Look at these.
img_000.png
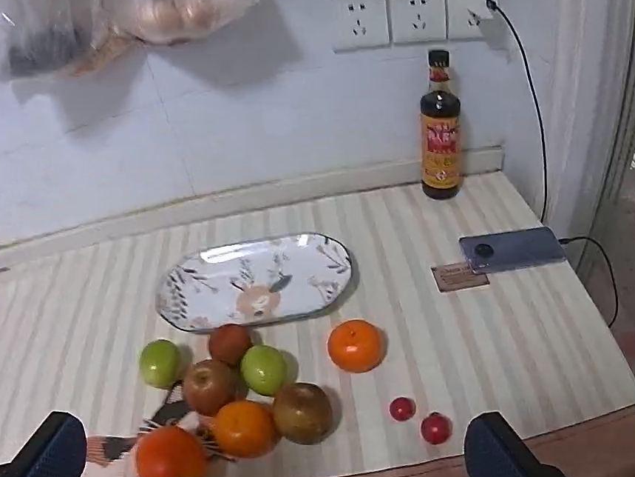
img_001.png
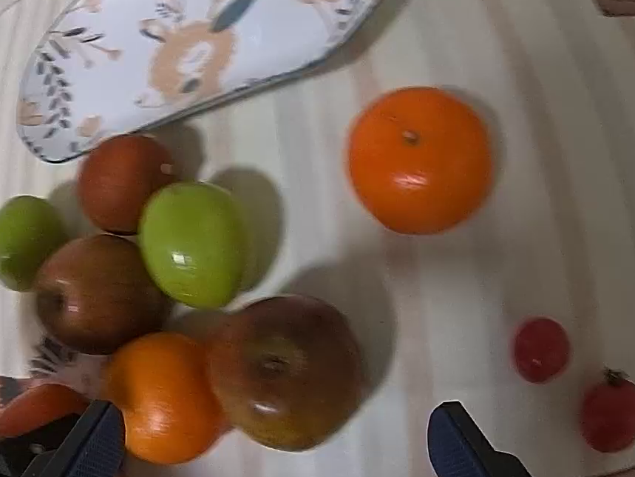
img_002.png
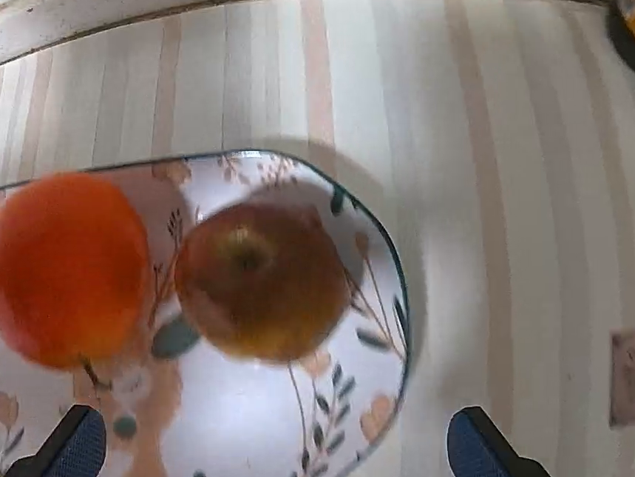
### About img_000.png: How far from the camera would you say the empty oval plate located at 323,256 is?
650 millimeters

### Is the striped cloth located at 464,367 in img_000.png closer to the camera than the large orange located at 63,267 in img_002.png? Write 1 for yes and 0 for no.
0

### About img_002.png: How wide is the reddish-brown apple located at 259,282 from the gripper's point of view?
58 millimeters

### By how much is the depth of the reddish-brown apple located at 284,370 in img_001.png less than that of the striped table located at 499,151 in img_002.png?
37 millimeters

